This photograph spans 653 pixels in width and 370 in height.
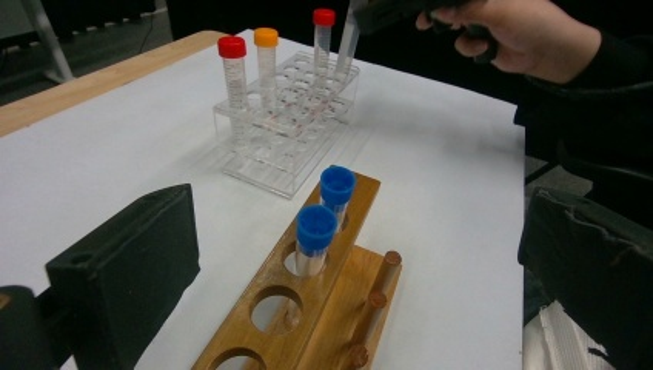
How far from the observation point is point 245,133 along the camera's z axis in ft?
0.980

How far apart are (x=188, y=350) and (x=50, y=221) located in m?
0.167

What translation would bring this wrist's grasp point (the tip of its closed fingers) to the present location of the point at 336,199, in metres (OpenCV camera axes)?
(-0.005, -0.001, 0.039)

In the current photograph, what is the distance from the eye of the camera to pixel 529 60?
32.2 cm

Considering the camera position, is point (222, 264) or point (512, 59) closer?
point (222, 264)

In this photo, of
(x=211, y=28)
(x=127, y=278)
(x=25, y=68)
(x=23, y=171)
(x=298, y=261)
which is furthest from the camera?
(x=25, y=68)

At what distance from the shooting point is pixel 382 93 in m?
0.491

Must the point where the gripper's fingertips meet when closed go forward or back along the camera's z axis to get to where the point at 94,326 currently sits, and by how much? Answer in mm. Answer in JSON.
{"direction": "back", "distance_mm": 55}

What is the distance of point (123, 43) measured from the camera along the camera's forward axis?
197.3 cm

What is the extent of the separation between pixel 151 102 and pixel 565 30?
44.7cm

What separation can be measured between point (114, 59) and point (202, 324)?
6.833 ft

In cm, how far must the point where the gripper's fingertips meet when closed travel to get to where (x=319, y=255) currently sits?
4.0

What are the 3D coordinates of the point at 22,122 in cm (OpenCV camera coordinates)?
(-35.7, -7.4, 38.9)

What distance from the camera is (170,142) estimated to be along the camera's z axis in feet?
1.173

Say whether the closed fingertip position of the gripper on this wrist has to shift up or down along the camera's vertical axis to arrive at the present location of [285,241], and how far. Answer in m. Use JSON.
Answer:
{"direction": "down", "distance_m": 0.021}

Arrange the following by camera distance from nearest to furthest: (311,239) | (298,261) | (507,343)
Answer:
1. (311,239)
2. (298,261)
3. (507,343)

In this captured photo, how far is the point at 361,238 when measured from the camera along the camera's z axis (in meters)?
0.289

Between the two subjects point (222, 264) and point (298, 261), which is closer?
point (298, 261)

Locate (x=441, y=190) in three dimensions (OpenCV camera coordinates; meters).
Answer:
(0.118, 0.005, 0.344)

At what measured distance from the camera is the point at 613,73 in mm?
300

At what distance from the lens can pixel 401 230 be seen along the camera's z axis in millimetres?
299

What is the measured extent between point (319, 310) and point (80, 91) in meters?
0.485

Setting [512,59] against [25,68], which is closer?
[512,59]

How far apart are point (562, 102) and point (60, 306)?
414mm

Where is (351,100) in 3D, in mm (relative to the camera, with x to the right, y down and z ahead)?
(30, -100, 396)

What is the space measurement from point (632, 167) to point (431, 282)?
0.821ft

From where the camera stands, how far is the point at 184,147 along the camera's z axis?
0.354 meters
